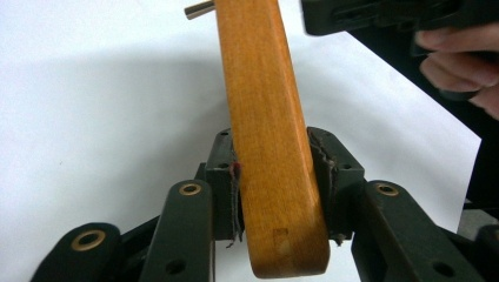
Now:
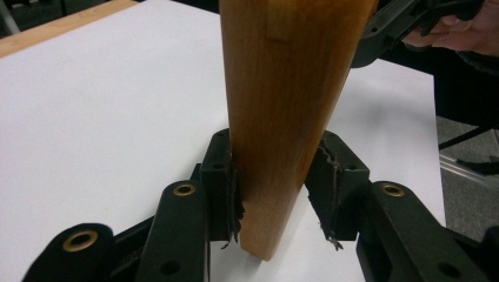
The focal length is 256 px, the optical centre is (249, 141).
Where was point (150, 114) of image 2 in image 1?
[197, 51]
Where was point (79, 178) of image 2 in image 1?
[108, 78]
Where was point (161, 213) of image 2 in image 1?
on the gripper
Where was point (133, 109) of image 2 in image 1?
[183, 40]
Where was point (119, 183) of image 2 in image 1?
[144, 101]
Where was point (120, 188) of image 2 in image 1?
[144, 105]
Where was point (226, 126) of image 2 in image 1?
hidden
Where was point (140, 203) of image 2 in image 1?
[158, 128]
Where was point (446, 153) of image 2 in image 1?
hidden
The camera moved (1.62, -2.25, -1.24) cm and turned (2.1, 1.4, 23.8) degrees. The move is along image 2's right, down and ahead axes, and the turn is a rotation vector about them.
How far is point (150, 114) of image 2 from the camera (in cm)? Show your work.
Match in image 1: (197, 51)
Lens distortion: small
Without the rotation = (197, 51) rotated by (-2.1, -1.4, -23.8) degrees = (161, 90)
Parallax in y = 90 - 114 = -24 px
Pixels from centre = 90 - 141 = -51 px
Depth = (focal length * move down - pixels from centre * move ahead) / parallax = (256 * (-2.25) - (-51) * (-1.24)) / (-24) = (-576 - 63.24) / (-24) = -639.24 / (-24) = 26.6 cm
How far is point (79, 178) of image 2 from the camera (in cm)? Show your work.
Match in image 1: (108, 78)
Lens distortion: small
Without the rotation = (108, 78) rotated by (-2.1, -1.4, -23.8) degrees = (89, 151)
Parallax in y = 151 - 178 = -27 px
Pixels from centre = 151 - 141 = 10 px
Depth = (focal length * move down - pixels from centre * move ahead) / parallax = (256 * (-2.25) - 10 * (-1.24)) / (-27) = (-576 - (-12.4)) / (-27) = -563.6 / (-27) = 20.9 cm
